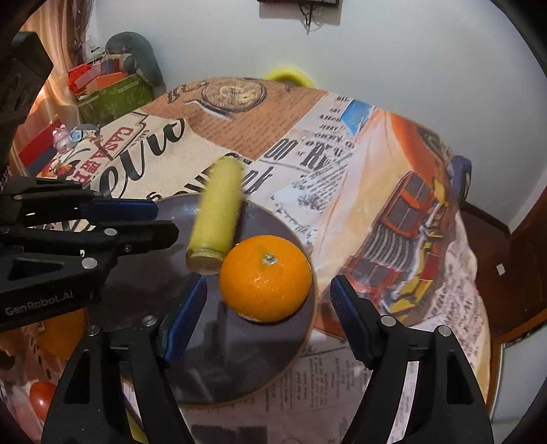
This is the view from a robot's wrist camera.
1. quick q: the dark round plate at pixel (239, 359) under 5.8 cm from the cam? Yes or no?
no
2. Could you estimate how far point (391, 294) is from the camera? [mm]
I'd estimate 157 mm.
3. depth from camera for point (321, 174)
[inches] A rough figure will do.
I'd estimate 10 in.
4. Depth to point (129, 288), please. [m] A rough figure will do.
About 0.15 m.
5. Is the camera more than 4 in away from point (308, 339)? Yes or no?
yes
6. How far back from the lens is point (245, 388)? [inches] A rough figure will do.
Somewhere near 4 in.
